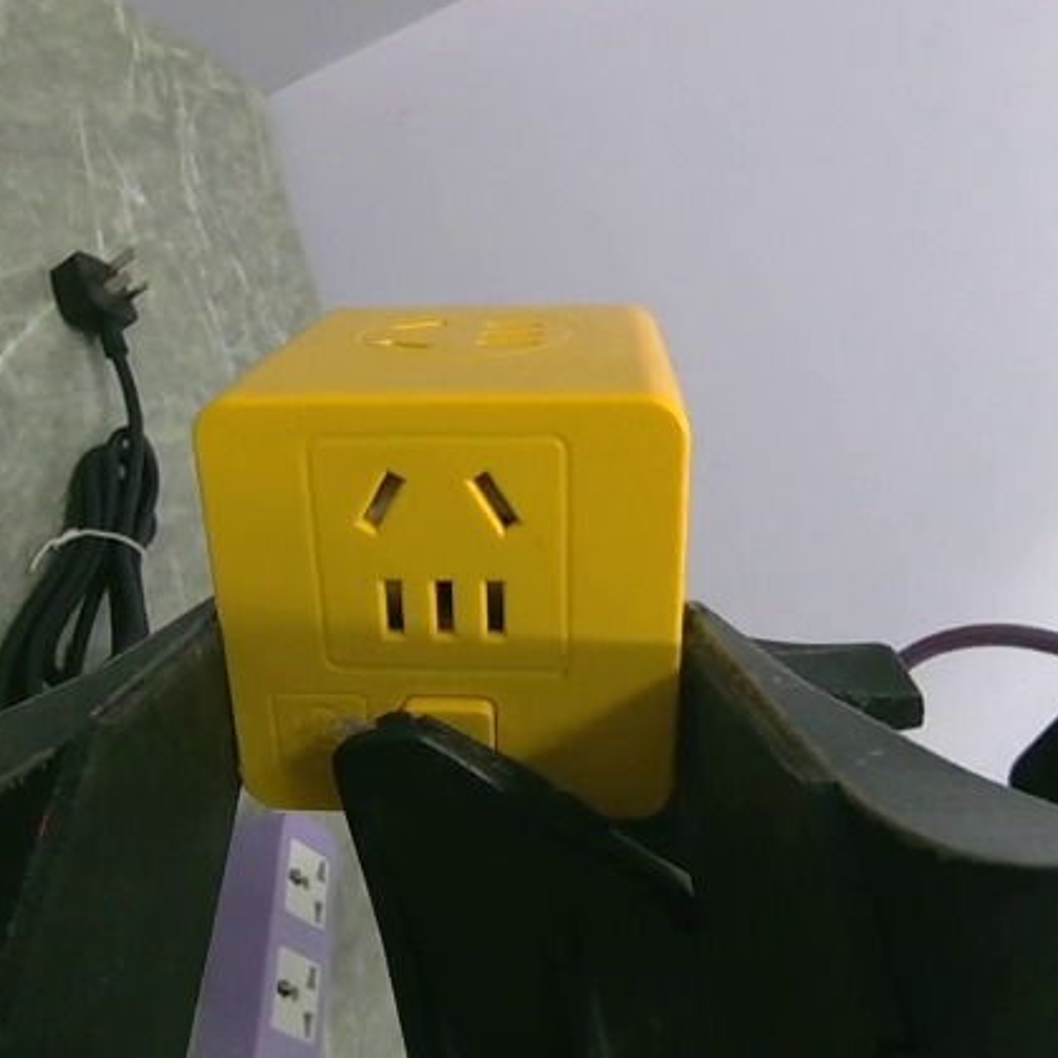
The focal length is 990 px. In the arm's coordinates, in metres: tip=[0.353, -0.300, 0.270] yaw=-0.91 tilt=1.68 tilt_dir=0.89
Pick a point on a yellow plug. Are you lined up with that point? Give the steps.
Yellow plug: pixel (443, 491)
Going straight down, the gripper lands: left of the image
Error right in the image ≈ -0.032 m (as if seen from straight overhead; perspective puts the point's pixel right of the landing spot)
Error up in the image ≈ -0.017 m
Image right, in the arm's axes = (cos(yaw), sin(yaw)) = (cos(-0.91), sin(-0.91)) = (0.614, -0.790)
Image up, in the arm's axes = (-sin(yaw), cos(yaw)) = (0.790, 0.614)
Move = error right × image right + error up × image up = -0.032 × (0.614, -0.790) + (-0.017) × (0.790, 0.614) = (-0.033, 0.015) m
Target = tip + move = (0.353, -0.300) + (-0.033, 0.015) = (0.320, -0.285) m
Length of the move = √((-0.033)² + 0.015²) = 0.036 m
Lined up (within 0.02 m)? 0.036 ≥ 0.02, so no
